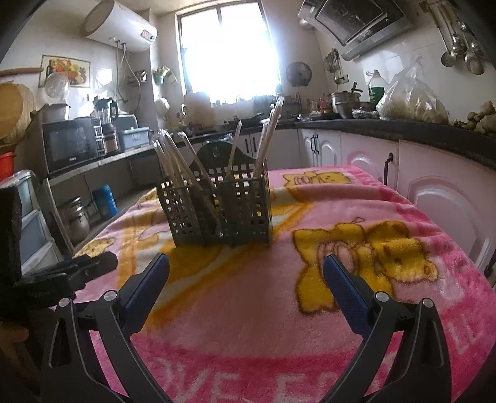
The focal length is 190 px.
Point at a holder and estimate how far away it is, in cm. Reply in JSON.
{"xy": [241, 199], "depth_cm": 26.8}
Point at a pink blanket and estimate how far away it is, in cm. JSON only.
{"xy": [248, 323], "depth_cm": 16.6}
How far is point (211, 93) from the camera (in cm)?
196.7
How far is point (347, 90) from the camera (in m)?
1.34
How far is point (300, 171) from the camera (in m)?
0.64
